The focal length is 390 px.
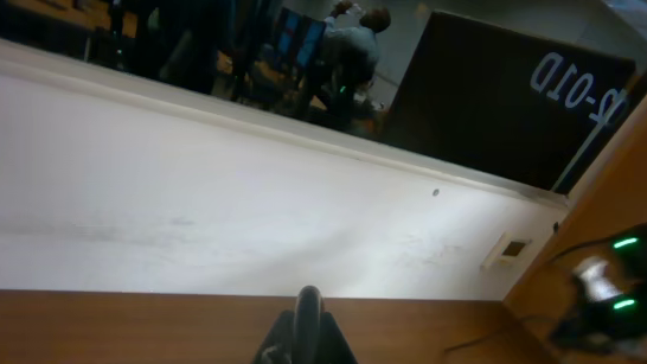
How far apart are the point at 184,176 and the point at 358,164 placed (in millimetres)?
324

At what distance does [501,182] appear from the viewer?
40.14 inches

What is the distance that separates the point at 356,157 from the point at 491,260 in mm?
629

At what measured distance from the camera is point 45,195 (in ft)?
1.818

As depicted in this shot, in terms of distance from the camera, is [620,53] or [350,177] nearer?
[350,177]

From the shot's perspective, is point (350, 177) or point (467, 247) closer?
point (350, 177)

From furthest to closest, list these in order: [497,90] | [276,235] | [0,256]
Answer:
[497,90], [276,235], [0,256]

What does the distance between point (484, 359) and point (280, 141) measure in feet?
2.541

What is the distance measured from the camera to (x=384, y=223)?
87.2cm

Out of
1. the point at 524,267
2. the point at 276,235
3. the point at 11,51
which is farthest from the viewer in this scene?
the point at 524,267

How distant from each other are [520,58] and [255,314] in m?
0.805

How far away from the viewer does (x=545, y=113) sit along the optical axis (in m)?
0.983

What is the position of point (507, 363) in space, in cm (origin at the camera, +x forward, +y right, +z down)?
(99.9, 48.2, 47.6)

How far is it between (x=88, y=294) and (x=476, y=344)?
3.048 feet

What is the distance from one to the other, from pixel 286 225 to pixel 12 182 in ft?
1.461

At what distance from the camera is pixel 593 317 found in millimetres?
548

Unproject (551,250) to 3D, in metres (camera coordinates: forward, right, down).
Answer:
(1.210, 0.712, 0.216)

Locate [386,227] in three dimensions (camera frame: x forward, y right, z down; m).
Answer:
(0.883, 0.144, 0.103)

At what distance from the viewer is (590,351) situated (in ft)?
1.834

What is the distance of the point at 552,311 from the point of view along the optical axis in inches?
46.38

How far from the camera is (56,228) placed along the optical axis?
23.03 inches

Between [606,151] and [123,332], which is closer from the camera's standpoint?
[123,332]

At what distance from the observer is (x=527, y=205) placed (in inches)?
41.82
